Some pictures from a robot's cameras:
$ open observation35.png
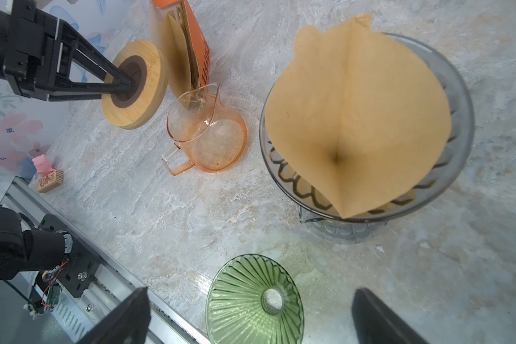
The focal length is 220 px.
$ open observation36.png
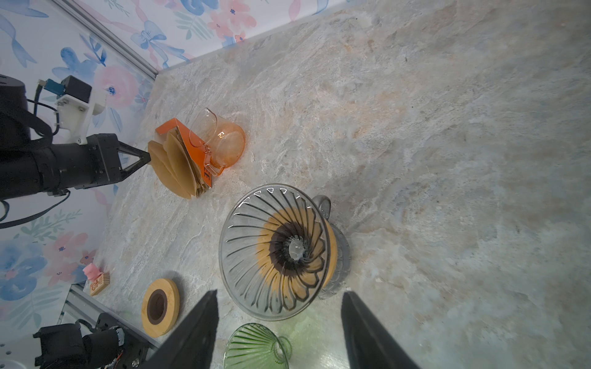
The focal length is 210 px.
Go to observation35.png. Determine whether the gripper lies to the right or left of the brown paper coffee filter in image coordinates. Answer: left
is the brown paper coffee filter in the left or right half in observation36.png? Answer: left
